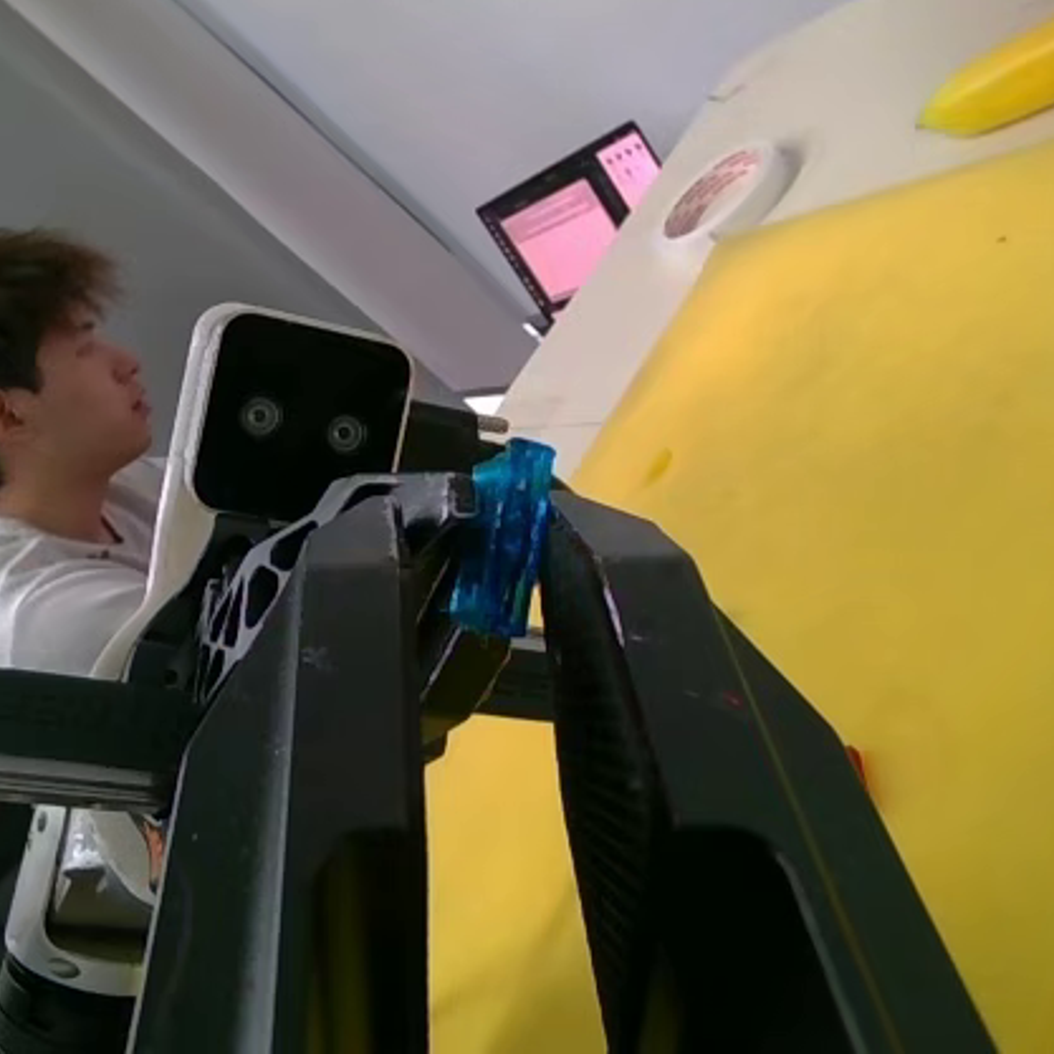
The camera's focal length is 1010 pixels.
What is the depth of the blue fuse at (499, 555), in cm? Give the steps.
Physical size ≈ 2.0 cm
Edges: (485, 632), (522, 438)
Size in pixels = √((522 − 485)² + (632 − 438)²) = 197 px
Depth = focal length × physical size / size in pixels = 1010 × 2.0 / 197 = 10.3 cm
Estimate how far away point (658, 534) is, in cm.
8.4
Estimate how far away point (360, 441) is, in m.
0.213
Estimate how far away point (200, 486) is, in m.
0.206
